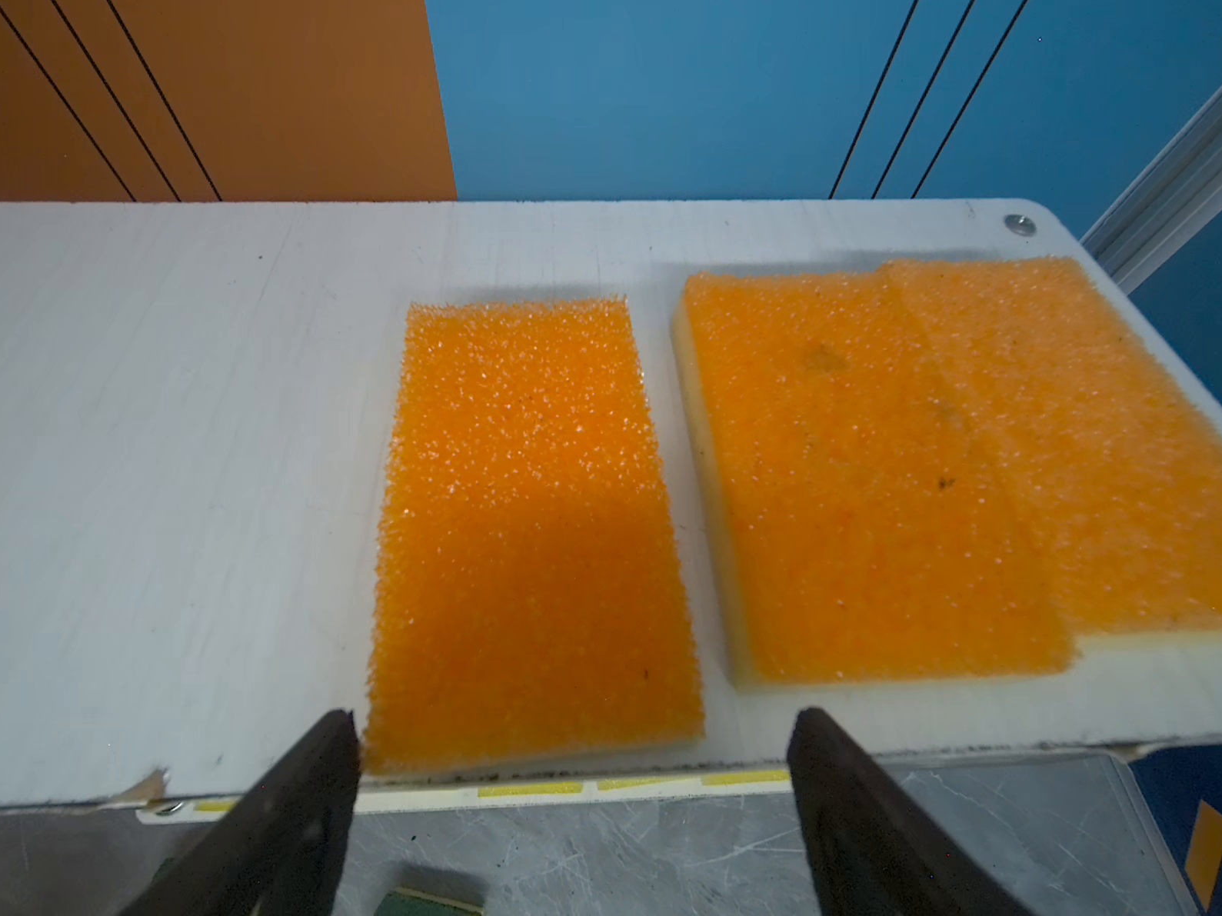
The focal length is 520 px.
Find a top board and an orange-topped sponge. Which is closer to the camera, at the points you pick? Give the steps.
Top board: at (130, 372), depth: about 16.8 cm
Orange-topped sponge: at (534, 654), depth: about 10.6 cm
Comparison: 10.6 < 16.8
Closer: orange-topped sponge
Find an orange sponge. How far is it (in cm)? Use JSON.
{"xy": [1170, 545], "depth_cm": 12.2}
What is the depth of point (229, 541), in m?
0.139
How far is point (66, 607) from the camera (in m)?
0.128
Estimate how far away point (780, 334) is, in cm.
15.5
